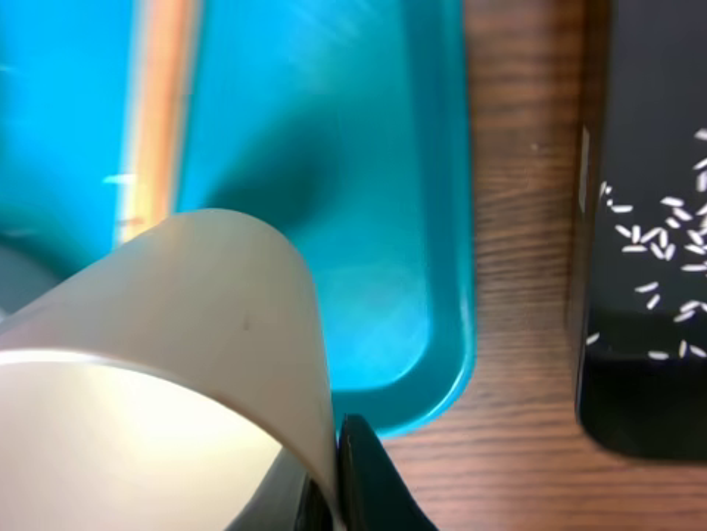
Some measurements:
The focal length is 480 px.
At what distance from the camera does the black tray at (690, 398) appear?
about 17.3 cm

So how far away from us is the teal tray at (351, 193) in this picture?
about 16.9 cm

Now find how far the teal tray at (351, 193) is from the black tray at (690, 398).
about 14.0 cm

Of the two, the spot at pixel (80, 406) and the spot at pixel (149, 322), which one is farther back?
the spot at pixel (80, 406)

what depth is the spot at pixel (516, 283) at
about 18.0 cm

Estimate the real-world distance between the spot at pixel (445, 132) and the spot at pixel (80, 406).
about 12.1 cm

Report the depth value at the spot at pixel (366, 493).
about 6.3 cm

